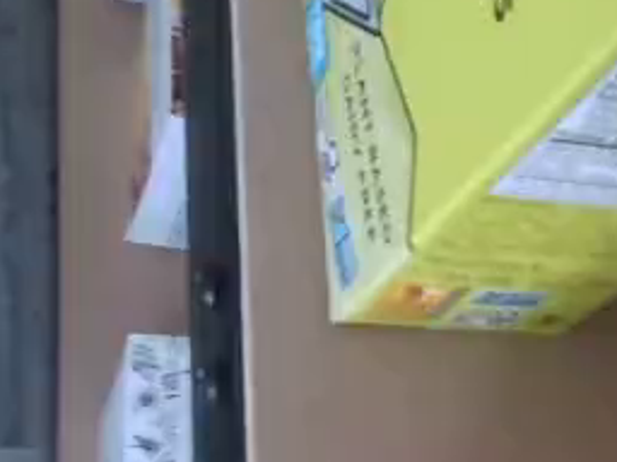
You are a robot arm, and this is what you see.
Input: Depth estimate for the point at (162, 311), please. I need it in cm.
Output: About 95.0 centimetres
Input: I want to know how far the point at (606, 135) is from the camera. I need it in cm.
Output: About 19.9 centimetres
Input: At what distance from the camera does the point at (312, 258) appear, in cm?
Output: About 28.6 centimetres
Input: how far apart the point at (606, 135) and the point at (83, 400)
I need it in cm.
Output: About 75.2 centimetres
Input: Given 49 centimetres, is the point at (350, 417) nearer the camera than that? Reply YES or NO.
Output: YES
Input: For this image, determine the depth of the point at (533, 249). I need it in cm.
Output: About 24.2 centimetres
